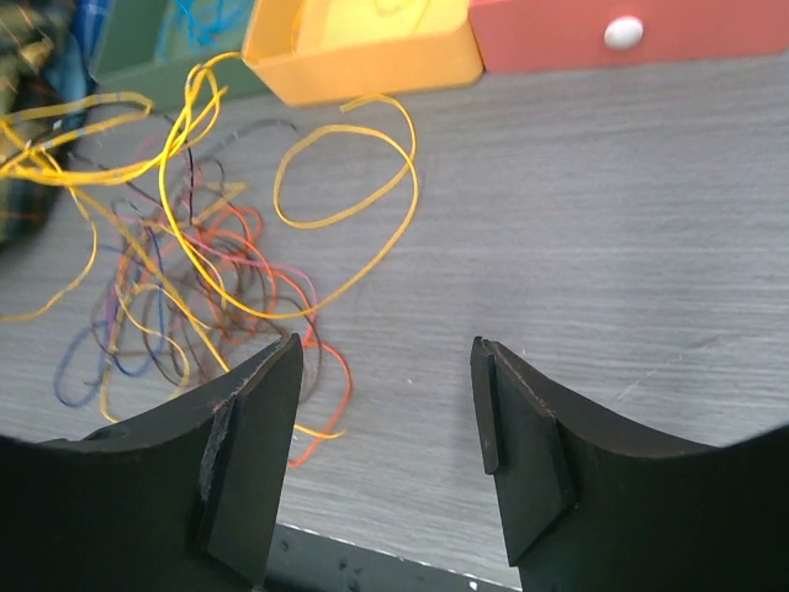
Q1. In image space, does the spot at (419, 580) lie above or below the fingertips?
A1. below

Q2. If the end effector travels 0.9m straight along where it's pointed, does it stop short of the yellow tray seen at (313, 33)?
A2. nope

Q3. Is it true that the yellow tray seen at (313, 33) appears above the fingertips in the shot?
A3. yep

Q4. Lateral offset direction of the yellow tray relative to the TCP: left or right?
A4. left

